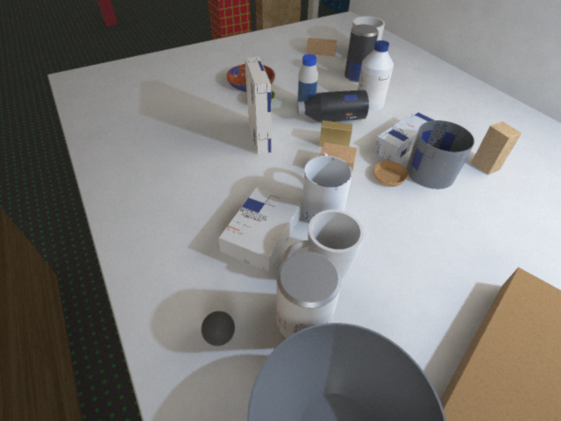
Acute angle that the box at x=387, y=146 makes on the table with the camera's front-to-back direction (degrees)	46 deg
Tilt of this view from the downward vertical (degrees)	43 deg
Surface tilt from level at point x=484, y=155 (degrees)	90 deg
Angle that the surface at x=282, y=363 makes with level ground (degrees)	63 deg
